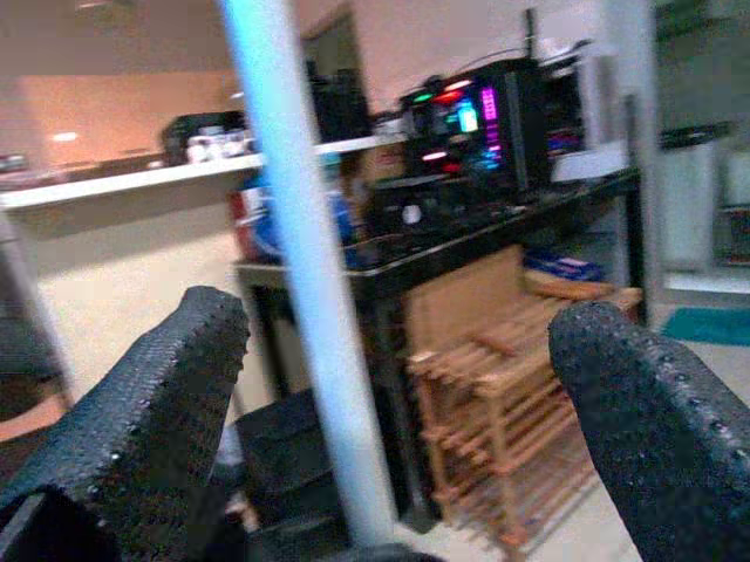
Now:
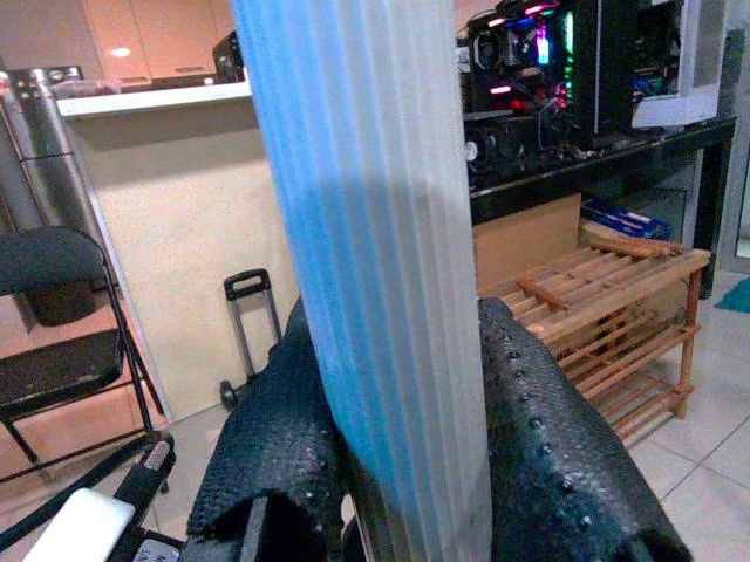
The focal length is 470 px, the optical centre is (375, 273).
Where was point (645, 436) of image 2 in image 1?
hidden
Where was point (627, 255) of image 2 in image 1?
[566, 299]
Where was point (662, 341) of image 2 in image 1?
hidden
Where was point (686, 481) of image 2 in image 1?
hidden
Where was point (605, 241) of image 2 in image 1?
[545, 287]
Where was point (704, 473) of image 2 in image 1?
hidden
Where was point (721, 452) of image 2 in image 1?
hidden
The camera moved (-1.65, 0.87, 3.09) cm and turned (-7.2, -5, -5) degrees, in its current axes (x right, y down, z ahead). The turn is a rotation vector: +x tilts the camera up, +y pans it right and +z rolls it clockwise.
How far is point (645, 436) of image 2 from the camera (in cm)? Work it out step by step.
In image 1: hidden, so can't triangulate
Estimated depth: about 118.7 cm
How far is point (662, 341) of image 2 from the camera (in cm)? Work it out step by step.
In image 1: hidden, so can't triangulate
Estimated depth: about 112.9 cm
